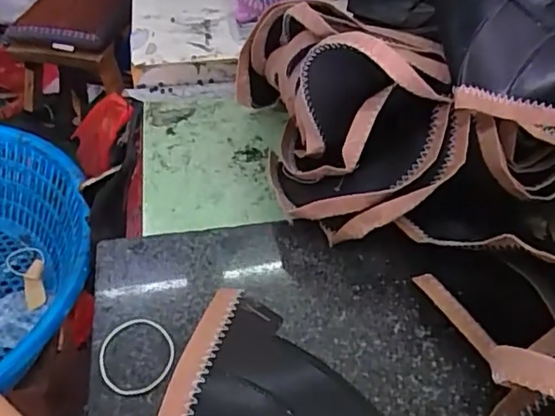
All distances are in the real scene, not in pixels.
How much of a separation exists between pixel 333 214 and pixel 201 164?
0.189 meters

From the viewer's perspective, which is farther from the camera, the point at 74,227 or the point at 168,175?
the point at 74,227

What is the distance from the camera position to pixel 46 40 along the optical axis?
3.847ft

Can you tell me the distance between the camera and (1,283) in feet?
2.683

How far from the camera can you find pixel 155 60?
2.208ft

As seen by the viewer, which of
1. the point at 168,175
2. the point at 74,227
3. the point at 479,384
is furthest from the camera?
the point at 74,227

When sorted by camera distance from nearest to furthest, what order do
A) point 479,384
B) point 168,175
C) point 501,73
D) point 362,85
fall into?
1. point 479,384
2. point 501,73
3. point 362,85
4. point 168,175

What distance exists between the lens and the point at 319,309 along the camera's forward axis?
1.452 feet

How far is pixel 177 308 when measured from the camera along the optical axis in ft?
1.446

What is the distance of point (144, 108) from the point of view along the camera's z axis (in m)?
0.650

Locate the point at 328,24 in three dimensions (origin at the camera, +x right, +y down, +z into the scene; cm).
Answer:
(4.2, -15.2, 47.2)

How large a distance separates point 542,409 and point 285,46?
0.352 m

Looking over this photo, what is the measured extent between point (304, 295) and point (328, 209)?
0.068m

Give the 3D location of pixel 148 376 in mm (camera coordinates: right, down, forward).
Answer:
(-87, 113, 404)

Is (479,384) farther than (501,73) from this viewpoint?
No

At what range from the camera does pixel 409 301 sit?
447mm

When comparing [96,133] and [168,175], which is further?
[96,133]

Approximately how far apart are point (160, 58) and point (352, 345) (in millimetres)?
417

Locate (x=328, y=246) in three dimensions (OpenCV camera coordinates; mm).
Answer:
(41, 31, 481)

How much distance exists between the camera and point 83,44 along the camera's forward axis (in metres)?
1.161

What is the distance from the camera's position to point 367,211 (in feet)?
1.429

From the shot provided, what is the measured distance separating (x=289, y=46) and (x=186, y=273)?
0.226 metres

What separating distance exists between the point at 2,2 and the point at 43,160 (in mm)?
936
